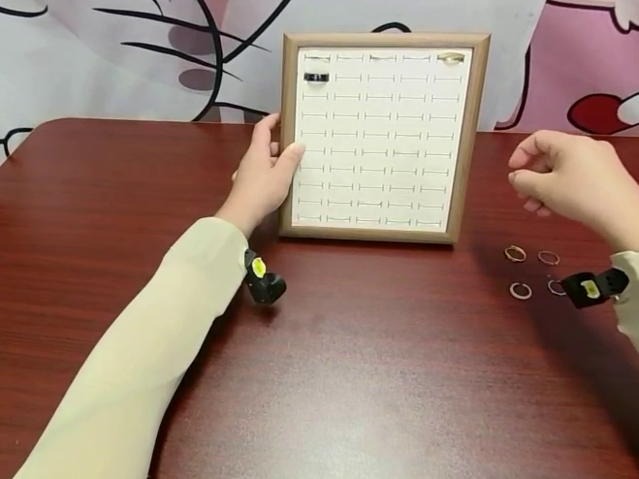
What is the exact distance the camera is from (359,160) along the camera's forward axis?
1.571 ft

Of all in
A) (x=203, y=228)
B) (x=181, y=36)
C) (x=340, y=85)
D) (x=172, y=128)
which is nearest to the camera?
(x=203, y=228)

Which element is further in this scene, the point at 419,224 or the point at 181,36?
the point at 181,36

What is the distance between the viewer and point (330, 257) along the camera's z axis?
1.672ft

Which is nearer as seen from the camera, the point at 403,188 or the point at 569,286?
the point at 569,286

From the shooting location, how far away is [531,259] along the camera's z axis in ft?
1.696

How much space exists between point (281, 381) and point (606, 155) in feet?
1.086

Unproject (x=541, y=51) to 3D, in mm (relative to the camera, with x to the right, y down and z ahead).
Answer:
(281, -266, 591)

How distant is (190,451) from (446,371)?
0.230 meters

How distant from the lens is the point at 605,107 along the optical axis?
65.4 cm

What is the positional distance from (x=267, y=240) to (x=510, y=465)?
31.9 cm

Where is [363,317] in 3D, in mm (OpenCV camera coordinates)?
(42, 84, 457)

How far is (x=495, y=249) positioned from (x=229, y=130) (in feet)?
1.386

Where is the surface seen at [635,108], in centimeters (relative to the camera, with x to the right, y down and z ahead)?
(43.0, -20.0, 65.6)

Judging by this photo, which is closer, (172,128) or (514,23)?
(514,23)

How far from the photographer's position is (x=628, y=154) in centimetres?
64.9

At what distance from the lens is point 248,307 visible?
457 mm

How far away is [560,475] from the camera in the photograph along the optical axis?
37.1cm

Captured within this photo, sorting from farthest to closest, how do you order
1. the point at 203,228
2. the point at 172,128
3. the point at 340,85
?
the point at 172,128 > the point at 340,85 > the point at 203,228

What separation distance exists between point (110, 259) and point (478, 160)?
509mm

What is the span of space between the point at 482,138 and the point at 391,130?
29.4 centimetres

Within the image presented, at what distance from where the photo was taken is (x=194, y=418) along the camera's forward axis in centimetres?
38.2

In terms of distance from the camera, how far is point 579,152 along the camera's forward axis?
37.0cm
